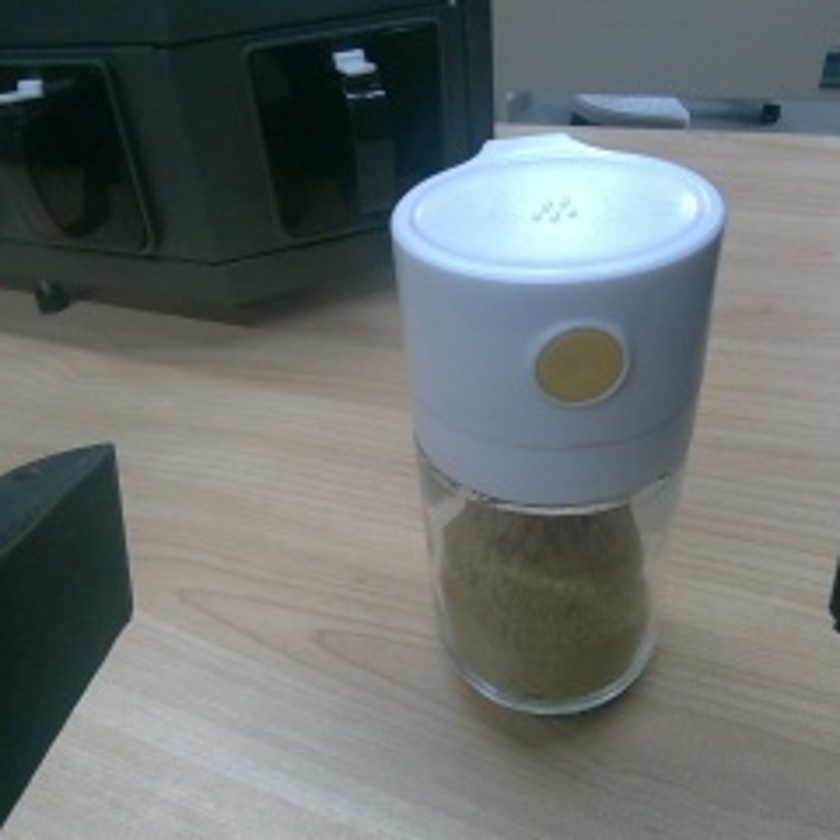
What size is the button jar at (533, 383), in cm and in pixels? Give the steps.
Actual size ≈ 14.5 cm
Opposite edges: (485, 695), (572, 138)
Size in pixels = sqrt((572 - 485)^2 + (695 - 138)^2) = 564 px
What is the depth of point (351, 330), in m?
0.396
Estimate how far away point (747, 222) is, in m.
0.454
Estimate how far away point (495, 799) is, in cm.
19.5
